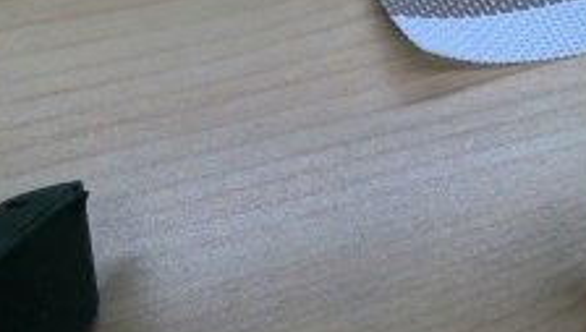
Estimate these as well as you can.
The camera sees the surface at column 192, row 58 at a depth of 12.2 cm.
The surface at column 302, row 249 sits 10.3 cm from the camera.
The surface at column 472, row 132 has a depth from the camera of 11.3 cm.
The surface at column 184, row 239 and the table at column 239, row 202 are 1.2 cm apart.
